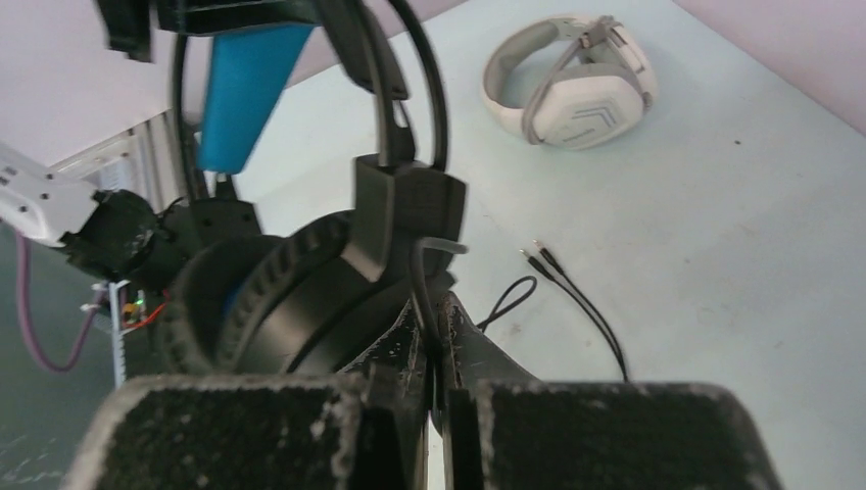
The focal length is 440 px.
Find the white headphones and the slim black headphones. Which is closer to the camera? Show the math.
White headphones: at (590, 101), depth ≈ 45.2 cm
Slim black headphones: at (323, 280), depth ≈ 14.8 cm
Compare the depths: 14.8 < 45.2
Closer: slim black headphones
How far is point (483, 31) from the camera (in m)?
0.66
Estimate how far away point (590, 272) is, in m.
0.46
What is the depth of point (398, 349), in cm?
9.2
